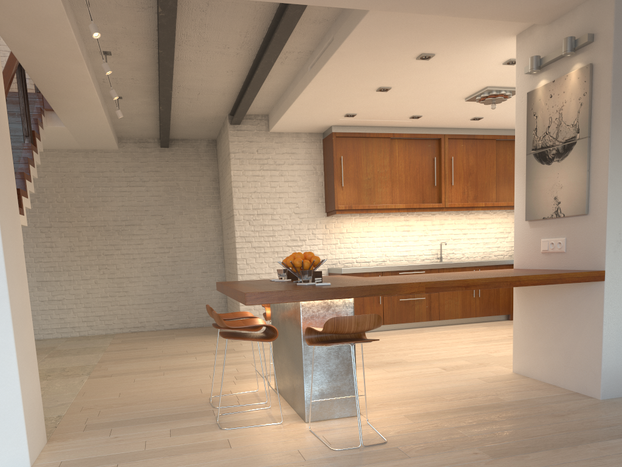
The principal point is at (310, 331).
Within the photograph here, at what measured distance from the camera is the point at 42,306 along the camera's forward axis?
27.0 ft

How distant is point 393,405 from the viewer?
152 inches

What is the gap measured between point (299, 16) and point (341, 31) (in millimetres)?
472

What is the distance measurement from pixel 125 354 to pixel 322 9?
14.4 ft

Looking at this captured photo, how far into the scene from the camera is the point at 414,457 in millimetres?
2883

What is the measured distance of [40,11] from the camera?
366 centimetres

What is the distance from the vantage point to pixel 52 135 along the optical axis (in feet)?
23.5

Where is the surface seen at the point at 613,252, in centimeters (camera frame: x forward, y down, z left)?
(365, -55, -209)

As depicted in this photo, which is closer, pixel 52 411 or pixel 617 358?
pixel 617 358

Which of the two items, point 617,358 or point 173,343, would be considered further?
point 173,343

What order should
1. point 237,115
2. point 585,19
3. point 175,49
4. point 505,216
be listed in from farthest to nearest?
1. point 505,216
2. point 237,115
3. point 175,49
4. point 585,19

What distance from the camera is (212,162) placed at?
28.3 feet

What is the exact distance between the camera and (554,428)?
324 cm

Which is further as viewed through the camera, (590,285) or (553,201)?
(553,201)

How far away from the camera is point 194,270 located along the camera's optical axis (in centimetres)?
876

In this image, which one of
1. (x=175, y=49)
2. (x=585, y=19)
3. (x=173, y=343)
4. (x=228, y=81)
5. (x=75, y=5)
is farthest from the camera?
(x=173, y=343)

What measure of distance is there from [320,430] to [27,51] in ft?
12.8

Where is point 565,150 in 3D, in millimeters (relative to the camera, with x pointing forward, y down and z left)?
(3874, -1329, -1864)

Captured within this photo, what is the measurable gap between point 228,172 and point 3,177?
483cm

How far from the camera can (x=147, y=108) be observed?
6.71 meters

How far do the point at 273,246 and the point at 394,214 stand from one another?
1.91 meters

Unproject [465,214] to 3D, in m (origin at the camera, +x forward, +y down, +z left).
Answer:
(8.25, -1.83, -2.41)

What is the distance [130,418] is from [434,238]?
5763 millimetres
